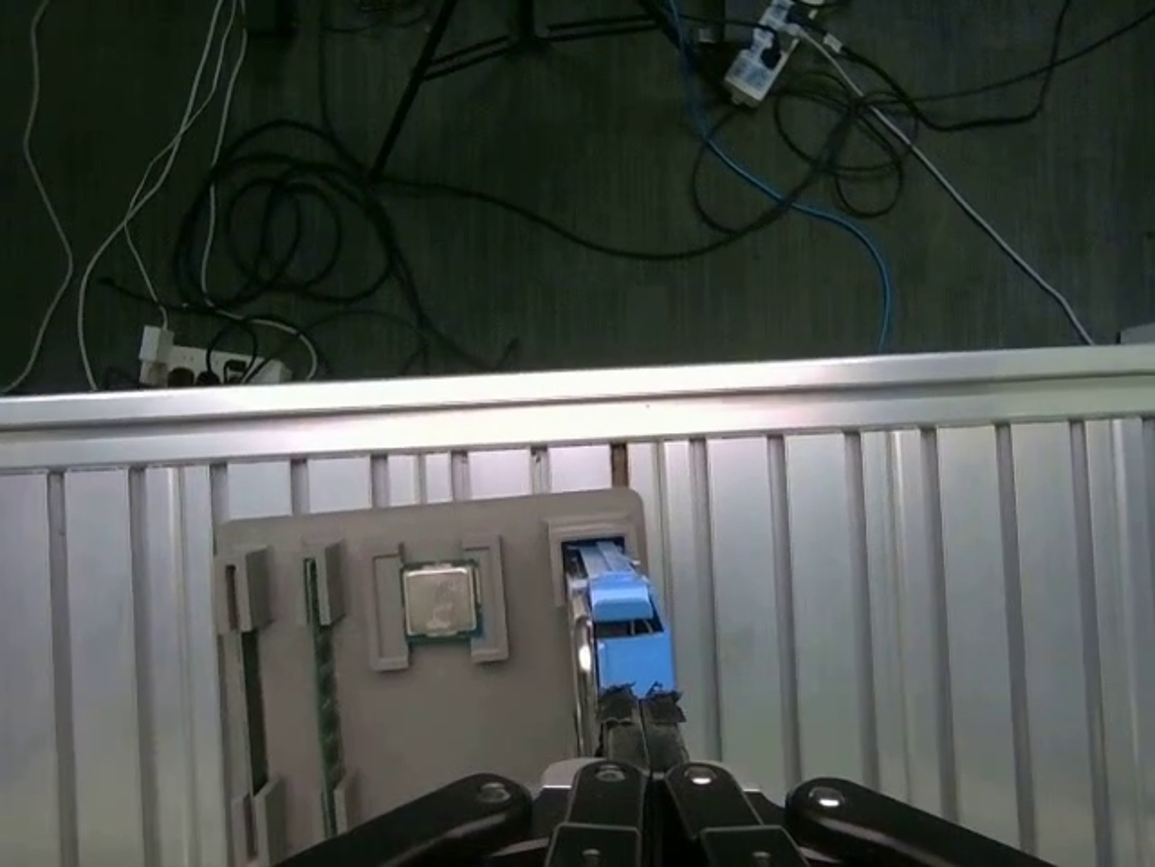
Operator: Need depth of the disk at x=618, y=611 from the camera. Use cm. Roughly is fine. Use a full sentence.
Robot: The estimated depth of the disk at x=618, y=611 from the camera is 19 centimeters.
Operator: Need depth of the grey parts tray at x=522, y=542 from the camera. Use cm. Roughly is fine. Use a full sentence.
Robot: The estimated depth of the grey parts tray at x=522, y=542 from the camera is 34 centimeters.
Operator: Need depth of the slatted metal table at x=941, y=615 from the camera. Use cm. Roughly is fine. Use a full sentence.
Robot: The estimated depth of the slatted metal table at x=941, y=615 from the camera is 36 centimeters.
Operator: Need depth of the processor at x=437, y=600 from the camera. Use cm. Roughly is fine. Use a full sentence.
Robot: The estimated depth of the processor at x=437, y=600 from the camera is 33 centimeters.
